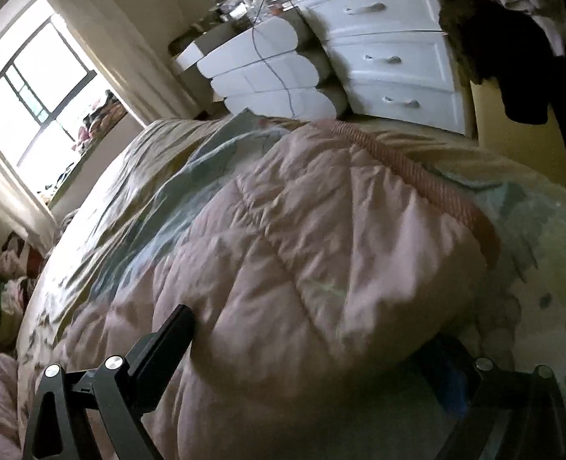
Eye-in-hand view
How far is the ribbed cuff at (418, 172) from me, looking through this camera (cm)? 9.6 centimeters
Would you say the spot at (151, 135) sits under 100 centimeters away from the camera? yes
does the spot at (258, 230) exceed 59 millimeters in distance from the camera yes
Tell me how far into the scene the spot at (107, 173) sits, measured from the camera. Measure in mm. 953 millimeters
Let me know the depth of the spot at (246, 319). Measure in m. 0.090 meters
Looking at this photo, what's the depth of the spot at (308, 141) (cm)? 13.3 centimeters
